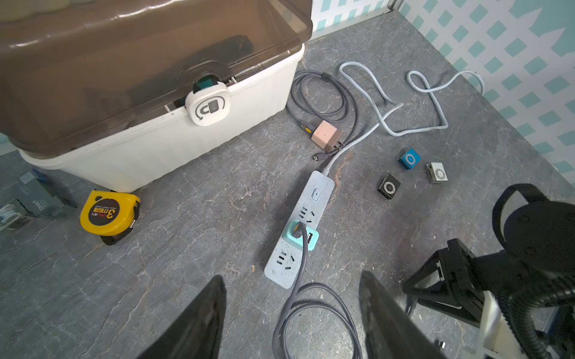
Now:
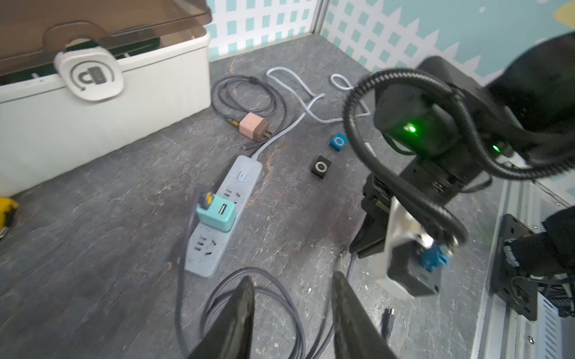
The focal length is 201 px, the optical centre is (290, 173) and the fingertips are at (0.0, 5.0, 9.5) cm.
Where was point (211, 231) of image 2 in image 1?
[290, 247]
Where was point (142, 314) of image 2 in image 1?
[234, 306]
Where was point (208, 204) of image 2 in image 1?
[298, 234]
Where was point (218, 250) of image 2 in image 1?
[296, 266]
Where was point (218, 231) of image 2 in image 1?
[296, 248]
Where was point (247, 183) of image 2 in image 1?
[321, 202]
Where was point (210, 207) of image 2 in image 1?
[301, 237]
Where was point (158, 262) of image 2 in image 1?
[244, 264]
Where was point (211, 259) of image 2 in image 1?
[291, 274]
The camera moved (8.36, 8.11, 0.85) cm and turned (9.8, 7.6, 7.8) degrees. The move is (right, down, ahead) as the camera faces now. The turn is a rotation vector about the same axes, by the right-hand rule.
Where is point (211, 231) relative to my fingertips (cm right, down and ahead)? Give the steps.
Same point in image 1: (290, 247)
Lens distortion: small
Without the rotation = (290, 247) rotated by (-9.8, -7.6, -7.8) degrees = (276, 291)
Parallax in x = 276 - 211 = 65 px
Pixels from centre = 276 - 290 = -14 px
Depth = (focal length * move right - pixels from centre * move ahead) / parallax = (201 * 8.36 - (-14) * 0.85) / 65 = (1680.36 - (-11.9)) / 65 = 1692.26 / 65 = 26.0 cm
Right of the camera: about -10.3 cm
Down from the camera: about 7.0 cm
From the fingertips = (right, down, depth) - fingertips = (-10.3, 7.0, 26.0) - (0.0, 5.0, 9.5) = (-10.3, 2.0, 16.5) cm
Is that point where the fingertips would close? no
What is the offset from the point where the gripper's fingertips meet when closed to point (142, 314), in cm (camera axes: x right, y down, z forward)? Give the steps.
Same point in image 1: (234, 306)
Lens distortion: small
Without the rotation = (234, 306) rotated by (-9.8, -7.6, -7.8) degrees = (218, 381)
Parallax in x = 218 - 142 = 76 px
Pixels from centre = 218 - 290 = -72 px
Depth = (focal length * move right - pixels from centre * move ahead) / parallax = (201 * 8.36 - (-72) * 0.85) / 76 = (1680.36 - (-61.2)) / 76 = 1741.56 / 76 = 22.9 cm
Right of the camera: about -16.9 cm
Down from the camera: about 15.0 cm
From the fingertips = (right, down, depth) - fingertips = (-16.9, 15.0, 22.9) - (0.0, 5.0, 9.5) = (-16.9, 10.0, 13.4) cm
Is that point where the fingertips would close? no
